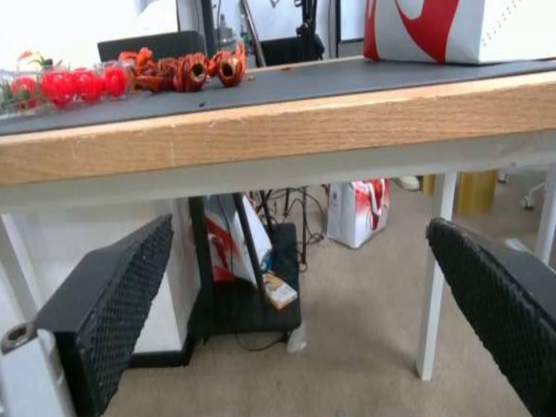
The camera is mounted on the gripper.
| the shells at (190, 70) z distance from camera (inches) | 12.9 |
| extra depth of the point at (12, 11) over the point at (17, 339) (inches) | 28.9 |
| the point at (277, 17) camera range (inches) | 104.2 |
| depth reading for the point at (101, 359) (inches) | 2.9 |
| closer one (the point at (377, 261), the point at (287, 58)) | point at (377, 261) |
